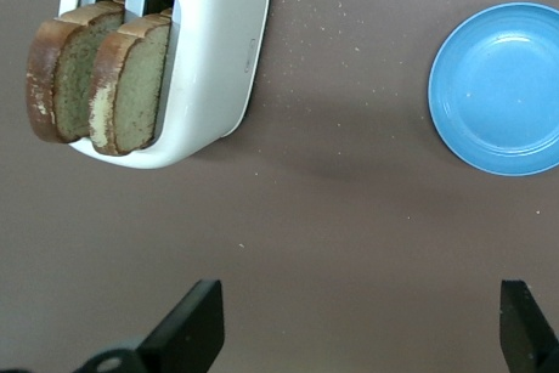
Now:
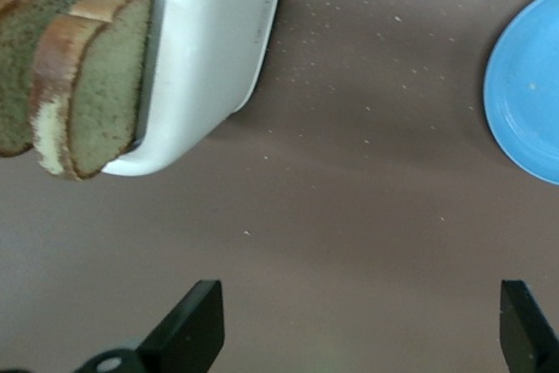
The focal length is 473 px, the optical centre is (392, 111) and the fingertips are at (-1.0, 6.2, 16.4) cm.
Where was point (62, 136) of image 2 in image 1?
[109, 113]
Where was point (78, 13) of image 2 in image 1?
[122, 32]
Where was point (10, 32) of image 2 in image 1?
[76, 47]
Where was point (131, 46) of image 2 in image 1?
[155, 61]
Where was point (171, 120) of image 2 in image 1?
[182, 121]
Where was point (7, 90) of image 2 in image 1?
[70, 89]
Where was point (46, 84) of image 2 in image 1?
[102, 75]
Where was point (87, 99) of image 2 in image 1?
[125, 91]
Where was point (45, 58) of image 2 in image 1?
[102, 58]
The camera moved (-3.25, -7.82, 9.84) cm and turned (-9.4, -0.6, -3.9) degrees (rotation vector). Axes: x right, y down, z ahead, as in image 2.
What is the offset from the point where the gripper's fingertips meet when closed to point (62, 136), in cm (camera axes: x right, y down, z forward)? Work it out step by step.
In image 1: (109, 113)
Lens distortion: small
Corrected for the turn = (109, 113) rotated by (9.4, 0.6, 3.9) degrees = (114, 16)
Shift in y = 16 - 136 = -120 px
Pixels from centre = 16 - 111 = -95 px
Depth = (focal length * move down - pixels from centre * move ahead) / shift = (473 * (-7.82) - (-95) * 9.84) / (-120) = (-3698.86 - (-934.8)) / (-120) = -2764.06 / (-120) = 23.0 cm
Right of the camera ~ -16.3 cm
Down from the camera ~ 1.2 cm
Offset = (right, down, depth) - fingertips = (-16.3, 1.2, 23.0) - (-1.0, 6.2, 16.4) = (-15.3, -5.0, 6.6) cm
Between the fingers? no
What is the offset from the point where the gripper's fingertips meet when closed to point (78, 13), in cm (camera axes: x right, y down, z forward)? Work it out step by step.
In image 1: (122, 32)
Lens distortion: small
Corrected for the turn = (122, 32) rotated by (9.4, 0.6, 3.9) degrees = (125, -69)
Shift in y = -69 - 13 = -82 px
Pixels from centre = -69 - 111 = -180 px
Depth = (focal length * move down - pixels from centre * move ahead) / shift = (473 * (-7.82) - (-180) * 9.84) / (-82) = (-3698.86 - (-1771.2)) / (-82) = -1927.66 / (-82) = 23.5 cm
Right of the camera ~ -15.8 cm
Down from the camera ~ -4.9 cm
Offset = (right, down, depth) - fingertips = (-15.8, -4.9, 23.5) - (-1.0, 6.2, 16.4) = (-14.8, -11.1, 7.1) cm
Between the fingers? no
